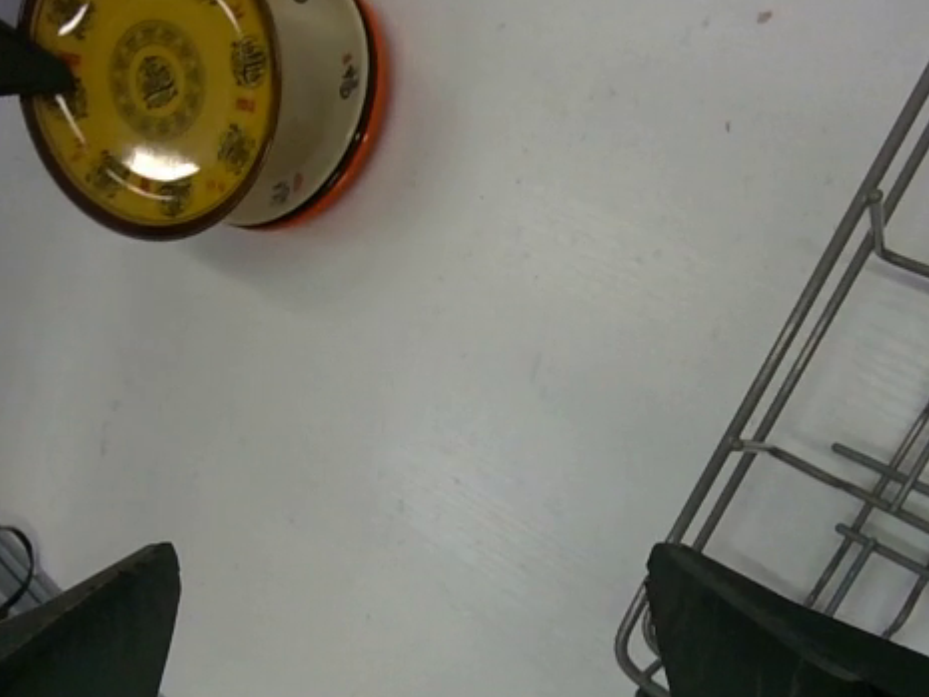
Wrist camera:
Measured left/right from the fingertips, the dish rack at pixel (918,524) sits 19.3 centimetres to the right.
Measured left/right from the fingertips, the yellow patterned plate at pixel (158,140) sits 12.6 centimetres to the left.
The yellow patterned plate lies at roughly 39.3 centimetres from the camera.
